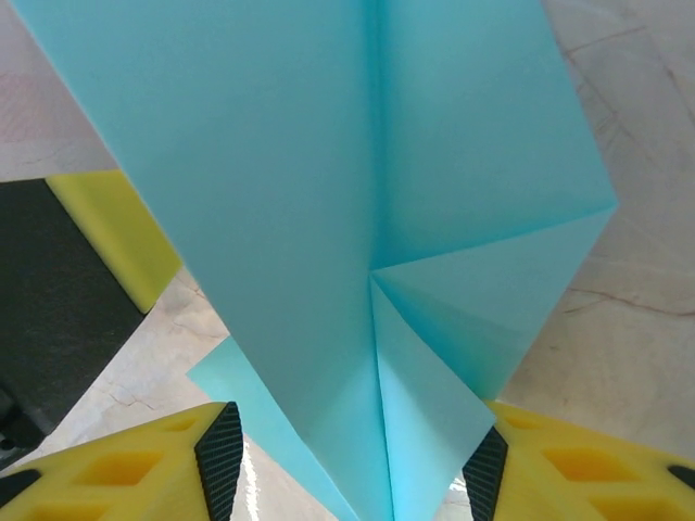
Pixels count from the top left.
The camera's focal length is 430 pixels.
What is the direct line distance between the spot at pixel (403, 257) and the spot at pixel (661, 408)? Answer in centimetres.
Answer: 5.9 centimetres
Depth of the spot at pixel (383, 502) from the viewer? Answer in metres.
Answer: 0.115 metres
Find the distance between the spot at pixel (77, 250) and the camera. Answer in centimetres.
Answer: 9.1 centimetres
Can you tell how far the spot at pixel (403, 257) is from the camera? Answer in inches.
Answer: 3.8 inches
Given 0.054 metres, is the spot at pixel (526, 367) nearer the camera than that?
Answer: no
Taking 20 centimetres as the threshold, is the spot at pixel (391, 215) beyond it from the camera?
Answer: no
